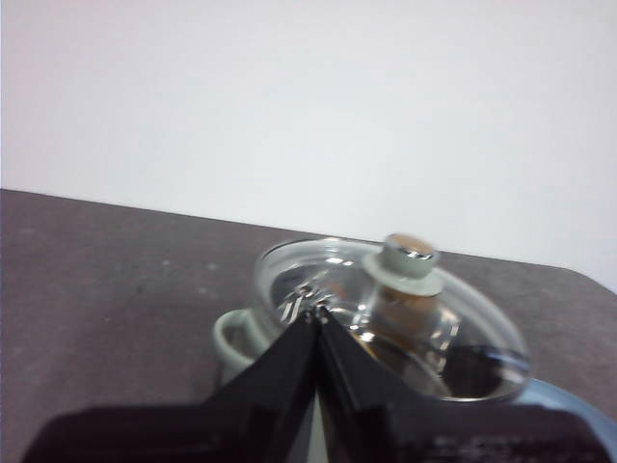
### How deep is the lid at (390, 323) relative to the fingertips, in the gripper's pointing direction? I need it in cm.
approx. 21.9 cm

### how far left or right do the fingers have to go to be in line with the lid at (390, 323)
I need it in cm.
6.6 cm to the right

